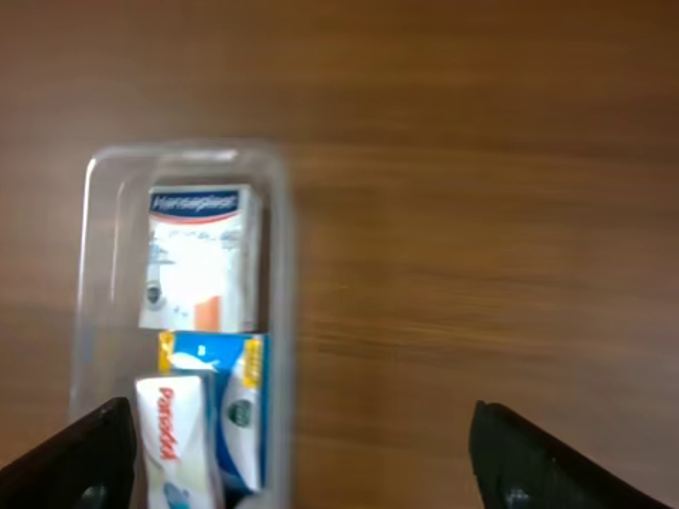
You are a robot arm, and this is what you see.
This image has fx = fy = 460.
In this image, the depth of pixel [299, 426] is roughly 35.2 centimetres.
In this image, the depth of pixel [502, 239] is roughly 35.5 centimetres.
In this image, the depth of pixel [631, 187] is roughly 35.4 centimetres.
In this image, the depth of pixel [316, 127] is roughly 37.3 centimetres.
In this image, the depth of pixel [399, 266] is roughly 35.8 centimetres.
